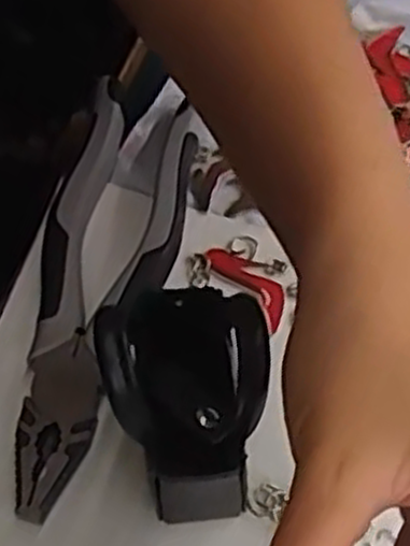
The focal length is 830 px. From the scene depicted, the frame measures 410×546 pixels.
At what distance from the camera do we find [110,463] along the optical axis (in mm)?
321

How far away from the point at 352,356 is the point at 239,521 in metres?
0.134

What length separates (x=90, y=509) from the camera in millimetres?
316

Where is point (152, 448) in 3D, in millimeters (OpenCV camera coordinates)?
(-17, 55, 255)

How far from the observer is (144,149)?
0.389 metres

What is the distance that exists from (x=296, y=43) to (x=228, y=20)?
0.030 meters

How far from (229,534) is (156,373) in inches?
3.52

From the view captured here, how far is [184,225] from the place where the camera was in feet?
1.230

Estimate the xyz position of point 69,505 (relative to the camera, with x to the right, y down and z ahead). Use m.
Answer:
(-0.053, 0.091, 0.317)

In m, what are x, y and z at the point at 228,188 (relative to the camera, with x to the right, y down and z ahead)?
(0.011, -0.037, 0.387)

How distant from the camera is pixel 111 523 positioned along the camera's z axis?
31.4cm

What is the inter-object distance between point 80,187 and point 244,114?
0.389ft

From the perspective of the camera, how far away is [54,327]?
0.334 metres

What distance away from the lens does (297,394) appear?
213 millimetres

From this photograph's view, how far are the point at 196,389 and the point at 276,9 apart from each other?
4.53 inches

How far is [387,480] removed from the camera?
0.636ft

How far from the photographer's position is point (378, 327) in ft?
0.668
